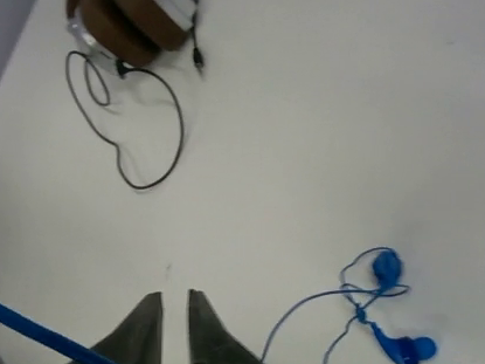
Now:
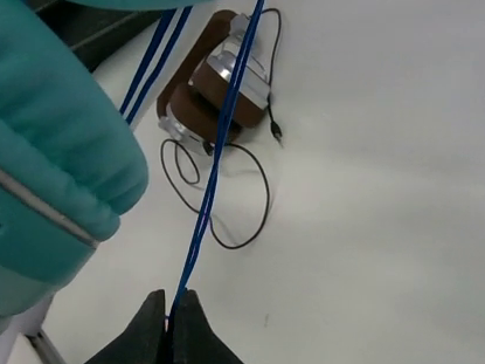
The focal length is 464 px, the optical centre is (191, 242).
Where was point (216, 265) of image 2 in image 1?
[121, 204]
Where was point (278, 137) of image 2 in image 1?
[199, 67]
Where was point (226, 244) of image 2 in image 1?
[132, 182]
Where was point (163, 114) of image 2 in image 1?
[71, 16]
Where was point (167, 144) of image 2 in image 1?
[74, 57]
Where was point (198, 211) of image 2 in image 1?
[105, 138]
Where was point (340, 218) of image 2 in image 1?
[255, 173]
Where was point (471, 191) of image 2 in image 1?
[389, 167]
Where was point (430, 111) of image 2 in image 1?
[362, 69]
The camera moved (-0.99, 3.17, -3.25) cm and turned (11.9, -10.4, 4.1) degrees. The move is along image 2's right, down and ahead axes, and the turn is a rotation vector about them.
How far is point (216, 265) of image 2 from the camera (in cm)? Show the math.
In image 1: (121, 204)
Lens distortion: small
With the camera's turn undone = (121, 204) rotated by (-11.9, 10.4, -4.1) degrees = (207, 303)
Parallax in y = 303 − 265 = 38 px
Pixels from centre = 303 − 242 = 61 px
Depth = (focal length × move down − pixels from centre × move ahead) ÷ parallax = (464 × 3.17 − 61 × (-3.25)) ÷ 38 = (1470.88 − (-198.25)) ÷ 38 = 1669.13 ÷ 38 = 43.9 cm
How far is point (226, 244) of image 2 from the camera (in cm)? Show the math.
In image 1: (132, 182)
Lens distortion: small
With the camera's turn undone = (132, 182) rotated by (-11.9, 10.4, -4.1) degrees = (216, 280)
Parallax in y = 280 − 244 = 36 px
Pixels from centre = 280 − 242 = 38 px
Depth = (focal length × move down − pixels from centre × move ahead) ÷ parallax = (464 × 3.17 − 38 × (-3.25)) ÷ 36 = (1470.88 − (-123.5)) ÷ 36 = 1594.38 ÷ 36 = 44.3 cm
